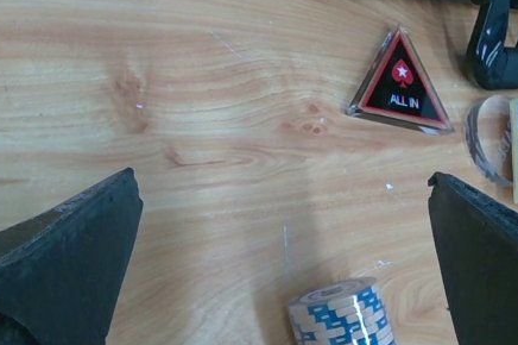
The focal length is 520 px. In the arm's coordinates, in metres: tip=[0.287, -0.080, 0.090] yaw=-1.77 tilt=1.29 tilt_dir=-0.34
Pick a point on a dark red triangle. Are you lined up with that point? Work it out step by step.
Dark red triangle: at (396, 99)
Where the gripper would land if it went straight down: (198, 225)
Offset right in the picture ≈ 0.105 m
Offset up in the picture ≈ 0.076 m
Picture right, in the arm's axes = (cos(yaw), sin(yaw)) = (cos(-1.77), sin(-1.77)) = (-0.198, -0.980)
Picture up, in the arm's axes = (-sin(yaw), cos(yaw)) = (0.980, -0.198)
Move = offset right × picture right + offset up × picture up = 0.105 × (-0.198, -0.980) + 0.076 × (0.980, -0.198) = (0.054, -0.118) m
Target = tip + move = (0.287, -0.080) + (0.054, -0.118) = (0.341, -0.198) m
Distance to move = √(0.054² + (-0.118)²) = 0.130 m
Lined up (within 0.02 m)? 0.130 ≥ 0.02, so no
